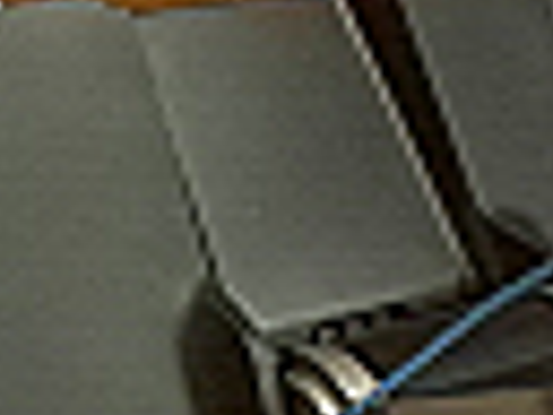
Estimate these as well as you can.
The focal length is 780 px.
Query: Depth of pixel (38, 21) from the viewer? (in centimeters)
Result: Its depth is about 45.9 centimetres.
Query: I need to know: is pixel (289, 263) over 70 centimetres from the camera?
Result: nope
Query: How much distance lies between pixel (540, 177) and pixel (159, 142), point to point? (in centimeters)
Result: Best guess: 26.6 centimetres.
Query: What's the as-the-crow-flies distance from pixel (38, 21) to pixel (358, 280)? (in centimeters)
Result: Roughly 25.2 centimetres.
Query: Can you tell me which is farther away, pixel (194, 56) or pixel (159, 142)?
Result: It's pixel (194, 56).
